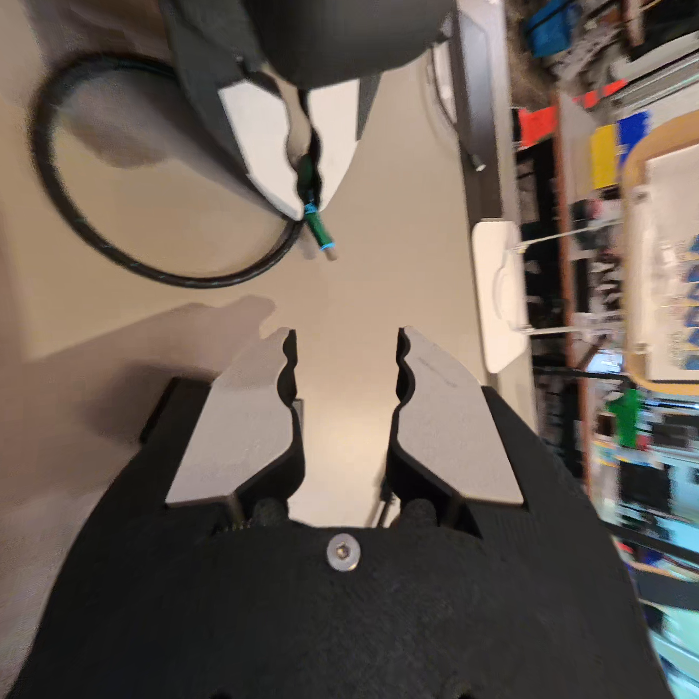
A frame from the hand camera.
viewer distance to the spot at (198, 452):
7.2 centimetres.
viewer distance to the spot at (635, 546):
369.9 centimetres.
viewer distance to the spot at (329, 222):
24.9 centimetres.
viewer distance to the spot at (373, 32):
5.4 centimetres.
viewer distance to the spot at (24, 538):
13.5 centimetres.
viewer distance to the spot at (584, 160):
145.5 centimetres.
